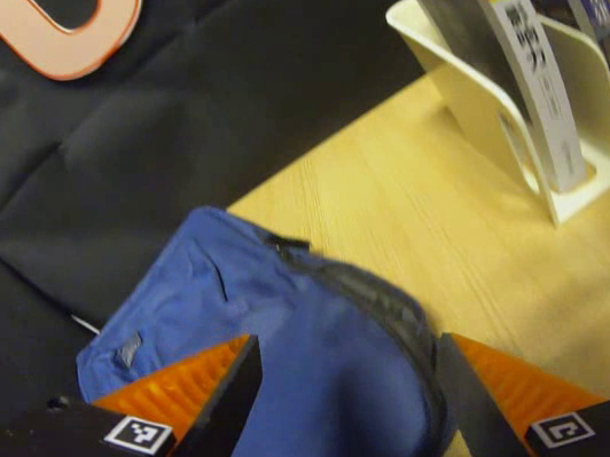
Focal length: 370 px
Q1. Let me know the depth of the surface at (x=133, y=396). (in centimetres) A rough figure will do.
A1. around 10cm

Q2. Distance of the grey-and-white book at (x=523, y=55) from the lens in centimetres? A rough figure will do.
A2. around 18cm

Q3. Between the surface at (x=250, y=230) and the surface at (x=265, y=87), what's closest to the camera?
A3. the surface at (x=250, y=230)

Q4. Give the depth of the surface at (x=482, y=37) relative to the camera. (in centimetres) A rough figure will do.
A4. around 21cm

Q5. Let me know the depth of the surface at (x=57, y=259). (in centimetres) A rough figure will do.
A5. around 63cm

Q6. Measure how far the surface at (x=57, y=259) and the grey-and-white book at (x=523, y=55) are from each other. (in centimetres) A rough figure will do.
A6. around 81cm

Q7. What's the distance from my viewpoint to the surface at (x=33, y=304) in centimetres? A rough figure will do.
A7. around 57cm

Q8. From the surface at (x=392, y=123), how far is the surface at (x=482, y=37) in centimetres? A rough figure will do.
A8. around 32cm

